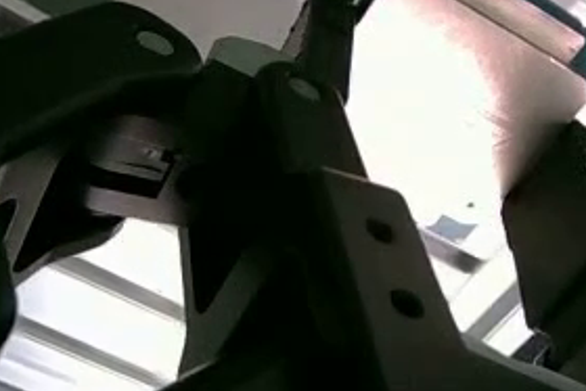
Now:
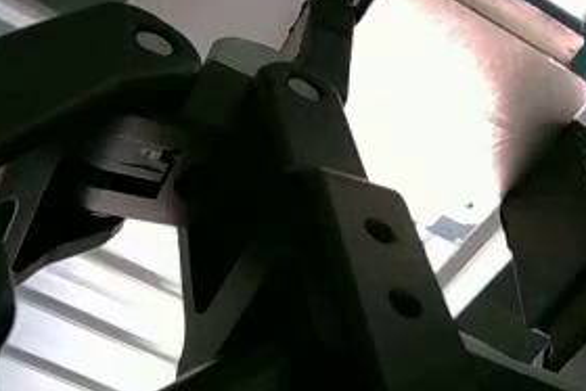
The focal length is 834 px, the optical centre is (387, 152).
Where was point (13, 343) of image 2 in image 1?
out of view
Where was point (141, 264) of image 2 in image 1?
[107, 350]
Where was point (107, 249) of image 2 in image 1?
[69, 335]
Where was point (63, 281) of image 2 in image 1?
[21, 367]
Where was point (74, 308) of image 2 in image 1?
out of view
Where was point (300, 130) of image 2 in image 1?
on the gripper
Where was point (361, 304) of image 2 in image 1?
on the gripper
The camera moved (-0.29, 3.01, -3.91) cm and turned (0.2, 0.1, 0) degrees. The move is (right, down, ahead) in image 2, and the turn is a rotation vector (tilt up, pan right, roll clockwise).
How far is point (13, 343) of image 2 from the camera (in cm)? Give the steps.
Match in image 1: out of view, so can't triangulate
Estimated depth ≈ 39.2 cm
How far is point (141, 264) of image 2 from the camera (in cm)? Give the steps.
Match in image 1: (107, 350)
Lens distortion: small
Corrected for the turn = (107, 350) rotated by (-0.2, -0.1, 0) degrees = (105, 353)
Disparity in y = 353 − 264 = 89 px
Pixels from centre = 353 − 152 = 201 px
Depth = (focal length × move down − pixels from centre × move ahead) ÷ disparity = (834 × 3.01 − 201 × (-3.91)) ÷ 89 = (2510.34 − (-785.91)) ÷ 89 = 3296.25 ÷ 89 = 37.0 cm
